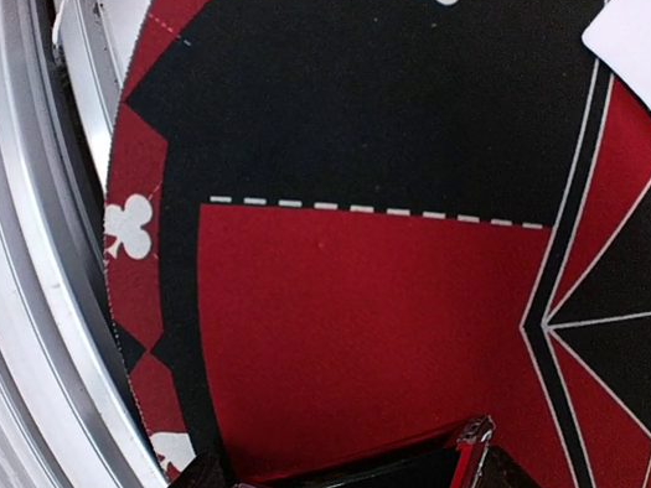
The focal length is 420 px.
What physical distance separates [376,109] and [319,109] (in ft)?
0.040

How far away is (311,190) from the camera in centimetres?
8.9

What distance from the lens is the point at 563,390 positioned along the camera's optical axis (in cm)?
8.9

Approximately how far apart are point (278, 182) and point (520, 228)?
0.054 metres

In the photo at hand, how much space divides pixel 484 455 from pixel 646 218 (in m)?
0.070

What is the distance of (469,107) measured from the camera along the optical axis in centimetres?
8.5

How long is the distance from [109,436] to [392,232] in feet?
0.315

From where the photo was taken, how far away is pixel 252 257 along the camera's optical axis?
91 mm

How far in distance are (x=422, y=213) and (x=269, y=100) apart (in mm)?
41

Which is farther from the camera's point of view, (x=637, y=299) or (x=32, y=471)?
(x=32, y=471)

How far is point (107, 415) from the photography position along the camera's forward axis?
0.101 meters

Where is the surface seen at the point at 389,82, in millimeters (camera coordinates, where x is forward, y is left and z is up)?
(85, -14, 35)

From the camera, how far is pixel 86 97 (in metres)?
0.110

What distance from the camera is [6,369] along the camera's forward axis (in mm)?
103

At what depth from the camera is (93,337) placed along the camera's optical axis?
10.0 centimetres

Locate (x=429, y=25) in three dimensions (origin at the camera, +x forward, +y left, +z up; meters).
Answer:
(0.083, -0.023, 0.049)

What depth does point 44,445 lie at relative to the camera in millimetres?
104

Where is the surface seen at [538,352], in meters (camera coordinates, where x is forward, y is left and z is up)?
(0.088, -0.050, -0.025)

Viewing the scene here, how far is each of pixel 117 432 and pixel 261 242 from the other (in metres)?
0.070
